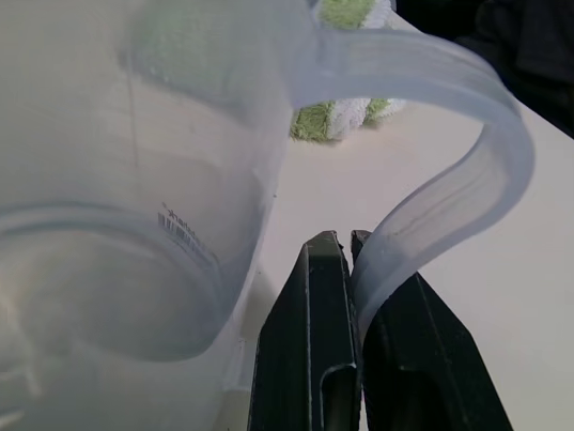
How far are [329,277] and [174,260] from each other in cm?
7.4

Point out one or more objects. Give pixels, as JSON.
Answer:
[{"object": "small measuring cup", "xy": [101, 175]}]

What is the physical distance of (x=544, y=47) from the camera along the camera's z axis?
49.0cm

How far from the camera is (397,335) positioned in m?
0.063

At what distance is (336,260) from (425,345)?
0.067ft

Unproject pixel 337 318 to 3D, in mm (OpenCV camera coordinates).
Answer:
(8, 16, 64)

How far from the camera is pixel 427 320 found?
0.066 meters

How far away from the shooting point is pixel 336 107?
187 mm

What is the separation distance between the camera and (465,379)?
0.196ft

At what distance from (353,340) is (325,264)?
16 millimetres

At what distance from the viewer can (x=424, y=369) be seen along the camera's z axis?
0.196 feet

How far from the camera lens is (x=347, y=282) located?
7.1 cm

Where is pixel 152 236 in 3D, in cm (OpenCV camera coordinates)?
(-4.4, 0.7, 13.5)

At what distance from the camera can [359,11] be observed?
0.216m
